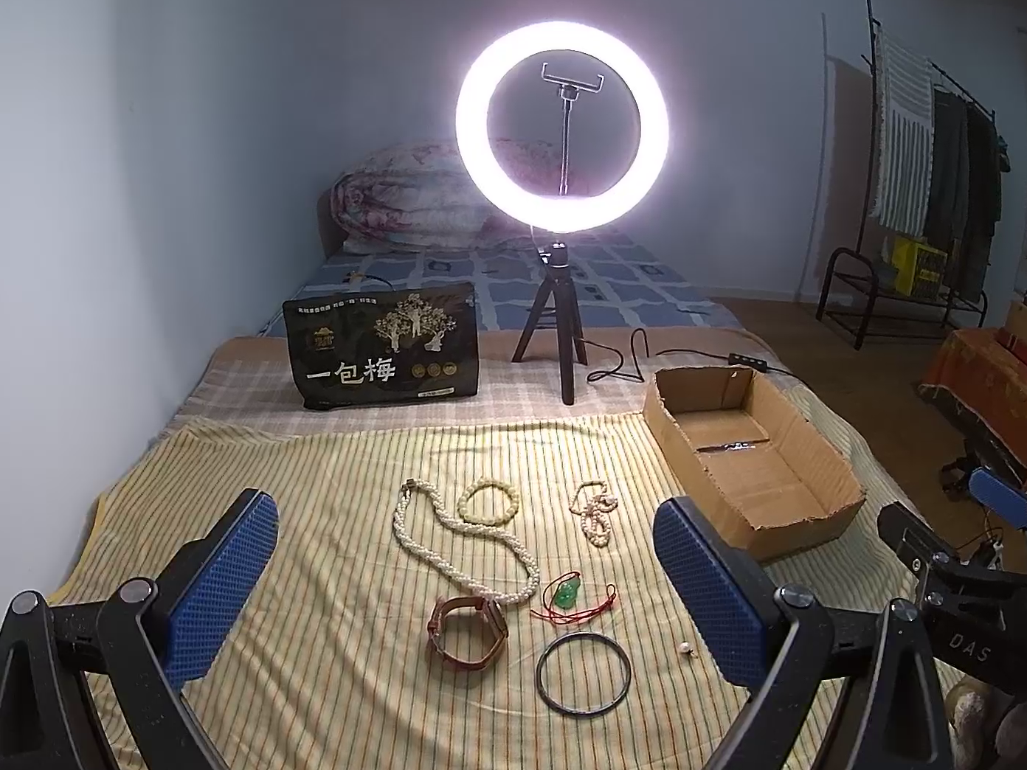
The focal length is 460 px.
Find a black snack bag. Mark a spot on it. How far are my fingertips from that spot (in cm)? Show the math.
Where the fingertips would meet: pixel (459, 486), depth ≈ 13.1 cm
Black snack bag: pixel (383, 345), depth ≈ 54.6 cm
Forward = object depth − fingertip depth = 54.6 − 13.1 = 41.5 cm
Right of the fingertips ≈ -9.3 cm
Down from the fingertips ≈ -6.1 cm
Distance = √(forward² + right² + down²) = √(41.5² + (-9.3)² + (-6.1)²) = 43.0 cm
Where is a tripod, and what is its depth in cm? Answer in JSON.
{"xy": [563, 315], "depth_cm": 56.7}
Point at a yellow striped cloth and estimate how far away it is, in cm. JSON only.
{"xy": [325, 701], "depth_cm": 24.3}
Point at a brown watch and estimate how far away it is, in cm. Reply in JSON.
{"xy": [485, 605], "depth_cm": 30.3}
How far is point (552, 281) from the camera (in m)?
0.562
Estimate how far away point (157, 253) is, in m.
0.502
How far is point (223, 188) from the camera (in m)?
0.668
